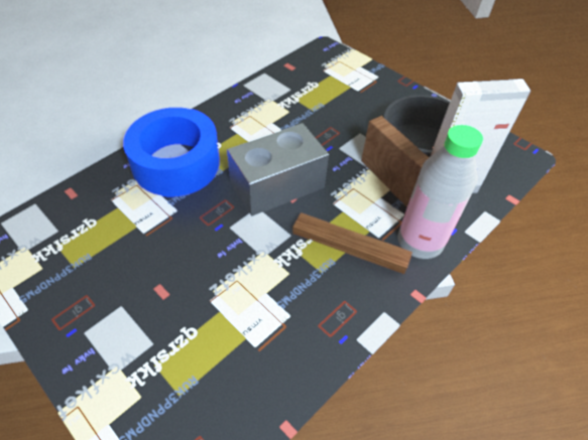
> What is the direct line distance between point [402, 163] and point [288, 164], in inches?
5
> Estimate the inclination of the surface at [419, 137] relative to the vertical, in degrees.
90
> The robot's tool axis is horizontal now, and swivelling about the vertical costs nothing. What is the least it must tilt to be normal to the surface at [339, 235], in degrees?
90
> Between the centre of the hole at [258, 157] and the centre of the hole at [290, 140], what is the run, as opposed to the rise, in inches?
2
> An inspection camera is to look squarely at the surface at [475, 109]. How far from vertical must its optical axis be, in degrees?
90
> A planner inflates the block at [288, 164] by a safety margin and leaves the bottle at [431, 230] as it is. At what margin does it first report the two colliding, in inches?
4
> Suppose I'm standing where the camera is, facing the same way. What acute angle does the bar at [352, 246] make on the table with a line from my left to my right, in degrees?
23
